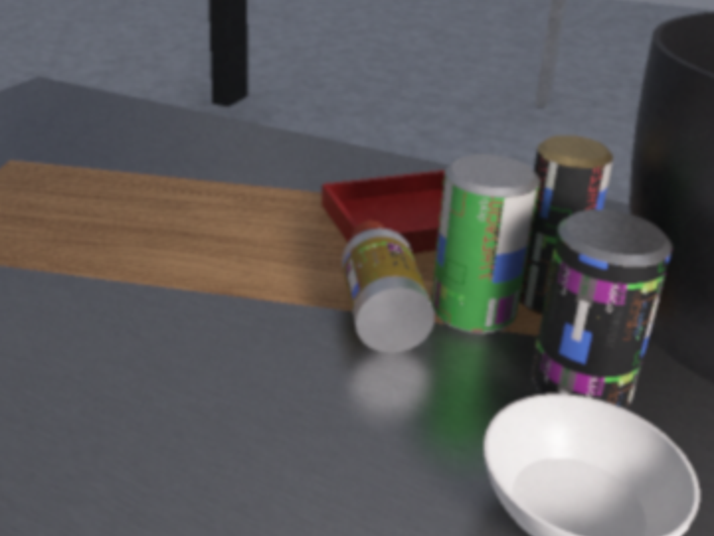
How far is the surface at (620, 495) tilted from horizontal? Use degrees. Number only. 1
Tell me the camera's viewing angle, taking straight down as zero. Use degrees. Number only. 58
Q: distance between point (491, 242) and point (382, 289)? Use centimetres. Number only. 8.4
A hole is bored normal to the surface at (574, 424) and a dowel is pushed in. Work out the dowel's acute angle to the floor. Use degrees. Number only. 29
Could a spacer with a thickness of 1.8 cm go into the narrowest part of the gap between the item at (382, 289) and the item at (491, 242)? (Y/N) N
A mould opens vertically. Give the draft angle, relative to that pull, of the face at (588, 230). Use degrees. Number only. 90
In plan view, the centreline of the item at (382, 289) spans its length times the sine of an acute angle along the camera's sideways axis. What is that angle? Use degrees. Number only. 10
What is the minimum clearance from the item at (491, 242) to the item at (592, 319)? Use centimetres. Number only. 3.8
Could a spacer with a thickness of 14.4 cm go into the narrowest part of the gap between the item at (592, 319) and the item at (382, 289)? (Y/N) N
